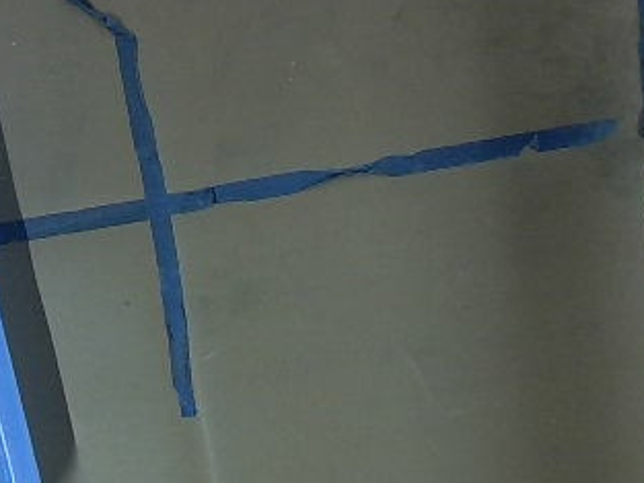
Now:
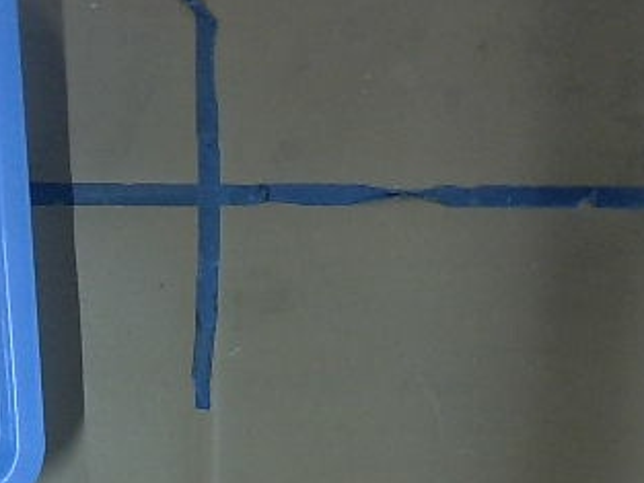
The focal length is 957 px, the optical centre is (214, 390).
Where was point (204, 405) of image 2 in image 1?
[190, 413]
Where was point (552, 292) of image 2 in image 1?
[512, 242]
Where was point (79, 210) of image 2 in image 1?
[34, 245]
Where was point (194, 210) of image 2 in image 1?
[146, 225]
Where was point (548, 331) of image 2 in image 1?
[515, 281]
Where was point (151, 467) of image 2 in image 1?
[150, 482]
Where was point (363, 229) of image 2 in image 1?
[315, 213]
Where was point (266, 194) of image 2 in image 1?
[214, 196]
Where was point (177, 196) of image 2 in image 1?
[127, 214]
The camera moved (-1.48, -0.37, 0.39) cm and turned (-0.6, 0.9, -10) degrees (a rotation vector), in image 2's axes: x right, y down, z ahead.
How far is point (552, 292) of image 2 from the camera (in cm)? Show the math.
Same point in image 1: (512, 242)
Lens distortion: small
With the camera's turn undone = (512, 242) rotated by (0.6, -0.9, 10) degrees = (518, 285)
Disparity in x = 518 - 552 = -34 px
Pixels from centre = 518 - 214 = 304 px
Depth = (focal length * move right - pixels from centre * move ahead) / disparity = (957 * (-1.48) - 304 * 0.39) / (-34) = (-1416.36 - 118.56) / (-34) = -1534.92 / (-34) = 45.1 cm
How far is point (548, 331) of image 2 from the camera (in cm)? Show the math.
Same point in image 1: (515, 281)
Lens distortion: small
With the camera's turn undone = (515, 281) rotated by (0.6, -0.9, 10) degrees = (514, 324)
Disparity in x = 514 - 548 = -34 px
Pixels from centre = 514 - 214 = 300 px
Depth = (focal length * move right - pixels from centre * move ahead) / disparity = (957 * (-1.48) - 300 * 0.39) / (-34) = (-1416.36 - 117) / (-34) = -1533.36 / (-34) = 45.1 cm
